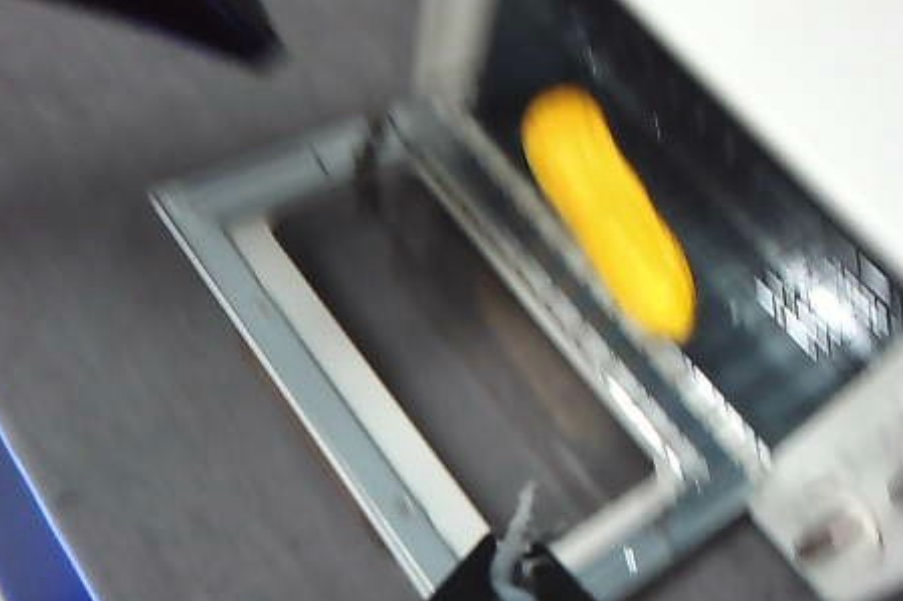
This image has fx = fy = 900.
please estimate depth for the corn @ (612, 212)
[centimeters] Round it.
That's 41cm.
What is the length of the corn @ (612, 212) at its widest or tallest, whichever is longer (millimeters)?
Around 137mm, longest side.
